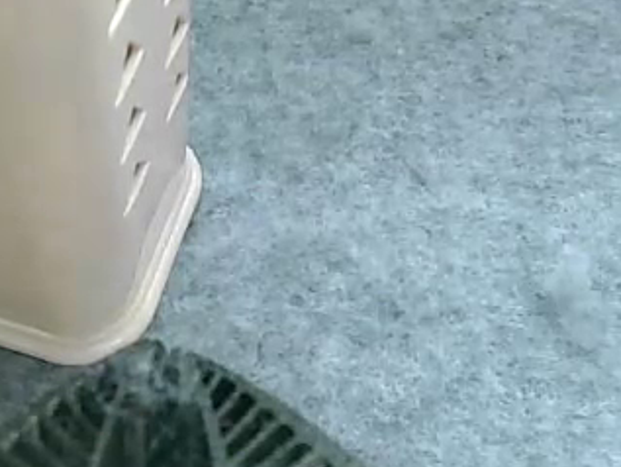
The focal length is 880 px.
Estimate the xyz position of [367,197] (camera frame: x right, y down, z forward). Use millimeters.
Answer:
(15, -10, 237)

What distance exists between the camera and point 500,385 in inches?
8.22

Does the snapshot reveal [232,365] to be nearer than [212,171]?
Yes

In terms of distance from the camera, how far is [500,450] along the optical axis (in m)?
0.200

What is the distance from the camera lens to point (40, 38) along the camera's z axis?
123mm

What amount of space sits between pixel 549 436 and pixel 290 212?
3.19 inches

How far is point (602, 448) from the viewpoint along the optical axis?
0.203m

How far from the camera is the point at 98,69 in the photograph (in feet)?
0.445

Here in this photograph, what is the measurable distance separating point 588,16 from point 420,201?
99mm

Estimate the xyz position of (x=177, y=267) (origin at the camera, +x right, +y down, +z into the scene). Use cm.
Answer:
(-3.3, 0.9, 21.8)

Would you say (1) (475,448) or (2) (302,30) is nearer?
(1) (475,448)

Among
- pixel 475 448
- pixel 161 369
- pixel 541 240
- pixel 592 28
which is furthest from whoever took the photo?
pixel 592 28

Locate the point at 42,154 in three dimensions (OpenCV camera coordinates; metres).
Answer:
(-0.045, -0.013, 0.144)

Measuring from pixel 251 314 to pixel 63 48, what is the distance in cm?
10.0

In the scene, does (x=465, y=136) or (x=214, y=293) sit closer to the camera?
(x=214, y=293)

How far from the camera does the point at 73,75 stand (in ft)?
0.434

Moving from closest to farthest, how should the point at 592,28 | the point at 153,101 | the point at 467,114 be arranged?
the point at 153,101, the point at 467,114, the point at 592,28

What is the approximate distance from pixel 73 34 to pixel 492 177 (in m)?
0.147

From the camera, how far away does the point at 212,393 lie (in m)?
0.113

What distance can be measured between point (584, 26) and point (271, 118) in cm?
10.9

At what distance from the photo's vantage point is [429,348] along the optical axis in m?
0.213

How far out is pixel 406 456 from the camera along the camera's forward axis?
0.645ft
